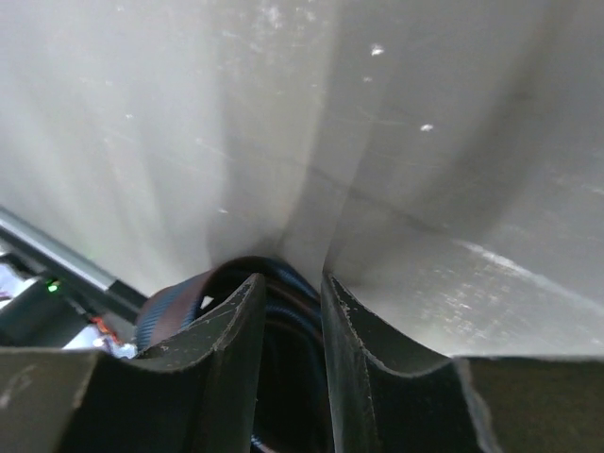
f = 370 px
Depth-wise, of the point at 313,388 and the point at 236,79, the nearer is the point at 236,79.
The camera sees the point at 110,114 at a depth of six inches.
As the crow flies, the point at 391,257 to the point at 110,114 is five inches.
From the look of it, the point at 422,232 is four inches from the camera.
Given the point at 391,257 and the point at 168,315, the farther one from the lens is the point at 168,315.
Along the camera's viewing axis, the point at 174,100 is five inches out.
